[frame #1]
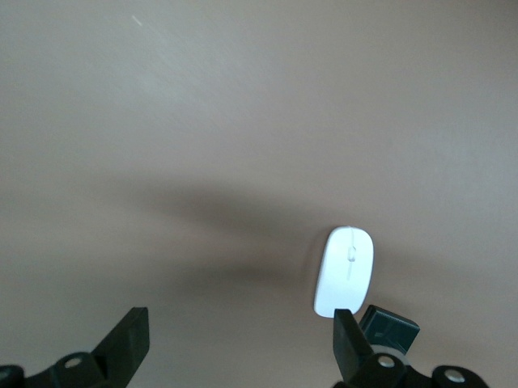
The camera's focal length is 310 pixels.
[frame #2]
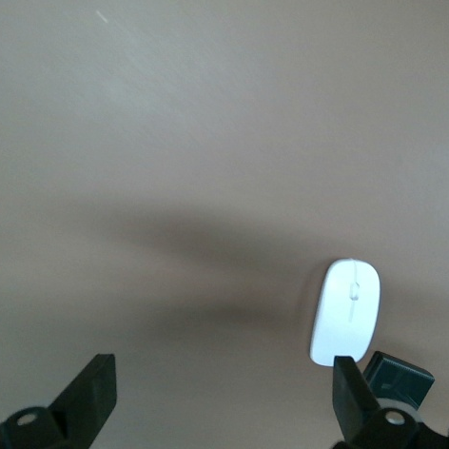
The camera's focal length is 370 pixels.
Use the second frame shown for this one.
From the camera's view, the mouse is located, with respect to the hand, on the right.
